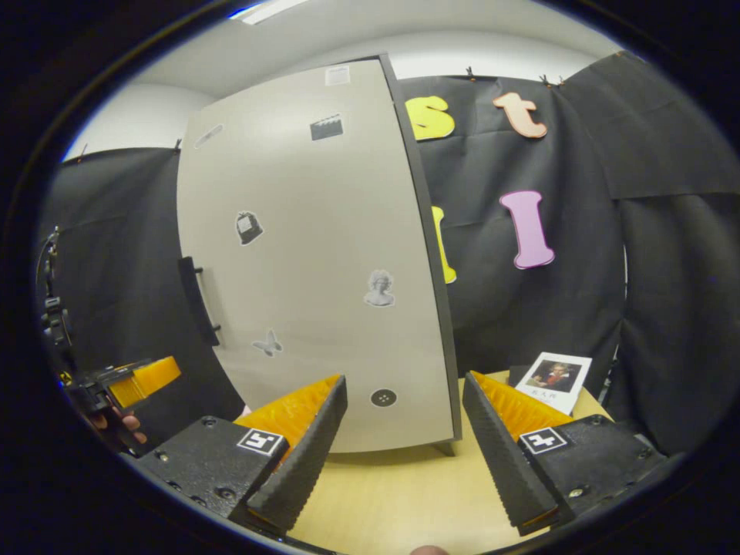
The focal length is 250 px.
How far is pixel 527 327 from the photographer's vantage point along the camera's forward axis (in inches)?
28.19

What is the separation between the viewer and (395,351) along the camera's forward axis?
331 mm

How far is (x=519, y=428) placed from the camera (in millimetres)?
71

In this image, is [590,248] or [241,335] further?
[590,248]

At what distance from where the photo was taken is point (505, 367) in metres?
0.746

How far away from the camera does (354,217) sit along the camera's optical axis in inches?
11.95

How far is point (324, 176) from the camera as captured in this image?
29.5 cm

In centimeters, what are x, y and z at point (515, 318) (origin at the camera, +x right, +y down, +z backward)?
(49.1, 15.9, -72.7)

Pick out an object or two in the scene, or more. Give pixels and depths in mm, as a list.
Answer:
- door (322, 270): 315 mm
- photo card (553, 381): 397 mm

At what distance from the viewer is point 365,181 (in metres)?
0.295

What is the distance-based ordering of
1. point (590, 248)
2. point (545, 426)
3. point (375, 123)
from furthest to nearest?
1. point (590, 248)
2. point (375, 123)
3. point (545, 426)

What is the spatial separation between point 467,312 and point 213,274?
727 mm

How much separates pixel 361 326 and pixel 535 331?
71.4cm

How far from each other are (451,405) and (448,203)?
703mm

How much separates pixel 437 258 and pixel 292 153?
25.9cm

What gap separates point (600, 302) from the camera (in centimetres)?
60.2

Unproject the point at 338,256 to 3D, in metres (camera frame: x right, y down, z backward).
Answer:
(-0.040, -0.030, -0.312)

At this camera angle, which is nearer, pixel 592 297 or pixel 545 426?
pixel 545 426
